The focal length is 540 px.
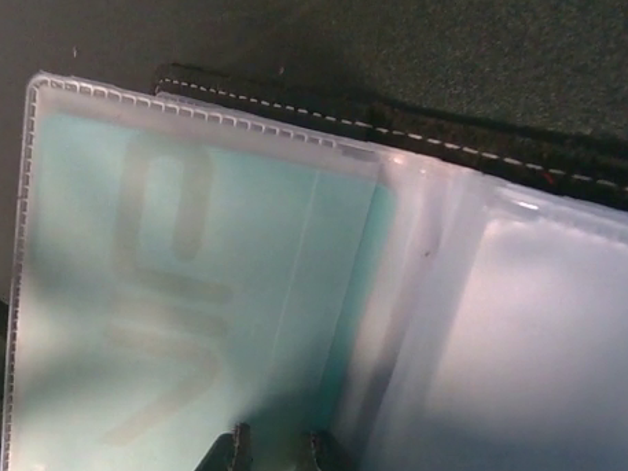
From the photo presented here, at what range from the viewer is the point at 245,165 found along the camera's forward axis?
0.09 meters

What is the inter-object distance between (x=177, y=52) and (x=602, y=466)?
105 mm

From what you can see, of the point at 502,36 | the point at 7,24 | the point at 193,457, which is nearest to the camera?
the point at 502,36

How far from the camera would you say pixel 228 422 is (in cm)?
9.3

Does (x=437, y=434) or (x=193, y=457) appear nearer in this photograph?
(x=437, y=434)

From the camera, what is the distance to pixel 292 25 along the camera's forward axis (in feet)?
0.31

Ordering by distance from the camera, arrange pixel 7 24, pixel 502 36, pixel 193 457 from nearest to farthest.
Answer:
1. pixel 502 36
2. pixel 193 457
3. pixel 7 24

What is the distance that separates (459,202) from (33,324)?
0.250ft

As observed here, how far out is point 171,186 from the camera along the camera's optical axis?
88mm

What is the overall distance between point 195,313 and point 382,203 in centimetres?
3.6

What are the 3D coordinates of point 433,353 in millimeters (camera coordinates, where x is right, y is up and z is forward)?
(16, -16, 74)

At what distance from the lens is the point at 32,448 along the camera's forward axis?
97 mm

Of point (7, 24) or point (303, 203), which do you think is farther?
point (7, 24)

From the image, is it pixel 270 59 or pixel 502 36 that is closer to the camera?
pixel 502 36

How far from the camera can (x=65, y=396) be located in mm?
95

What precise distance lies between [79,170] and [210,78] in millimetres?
35

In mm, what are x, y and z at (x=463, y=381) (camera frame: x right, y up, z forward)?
(20, -19, 72)

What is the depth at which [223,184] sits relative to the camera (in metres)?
0.09

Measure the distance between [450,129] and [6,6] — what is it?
0.528 ft

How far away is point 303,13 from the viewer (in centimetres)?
9.4

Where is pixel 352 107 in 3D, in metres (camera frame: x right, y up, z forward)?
(0.006, 0.020, 0.089)

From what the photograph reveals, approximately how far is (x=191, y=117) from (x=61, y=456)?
0.227 feet

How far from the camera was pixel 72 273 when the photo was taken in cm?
9.2
